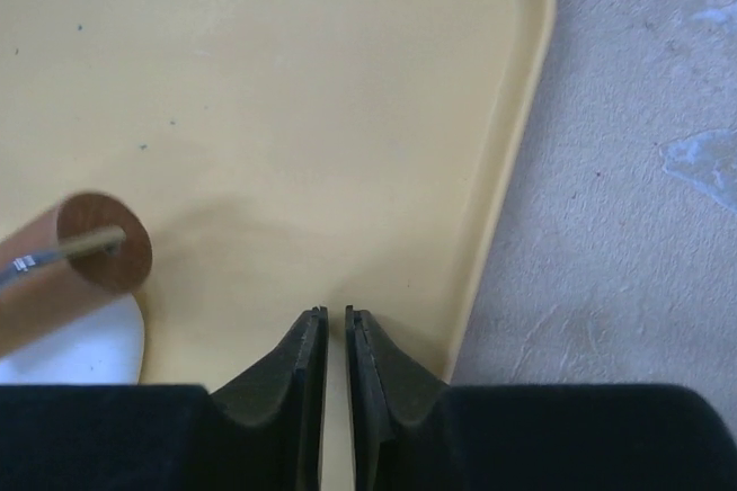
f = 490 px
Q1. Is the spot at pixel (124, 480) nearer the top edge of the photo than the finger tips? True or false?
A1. False.

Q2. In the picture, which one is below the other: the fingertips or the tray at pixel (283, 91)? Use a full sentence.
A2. The fingertips appear below the tray at pixel (283, 91) in the picture.

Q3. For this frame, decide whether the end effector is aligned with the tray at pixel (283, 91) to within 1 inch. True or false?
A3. false

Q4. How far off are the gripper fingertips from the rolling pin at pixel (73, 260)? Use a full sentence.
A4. Measured from the fingertips, the rolling pin at pixel (73, 260) is 73 millimeters away.

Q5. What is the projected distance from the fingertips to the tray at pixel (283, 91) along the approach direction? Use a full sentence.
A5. Along the tool axis, the tray at pixel (283, 91) sits beyond the tool tip by 57 millimeters.

